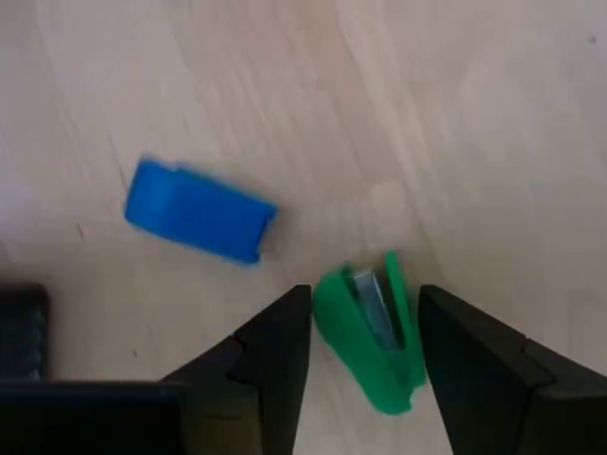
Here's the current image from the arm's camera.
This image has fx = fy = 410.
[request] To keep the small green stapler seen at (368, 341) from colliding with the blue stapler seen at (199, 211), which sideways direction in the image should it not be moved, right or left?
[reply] left
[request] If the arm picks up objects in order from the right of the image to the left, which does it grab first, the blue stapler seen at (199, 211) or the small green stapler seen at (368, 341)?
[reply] the small green stapler
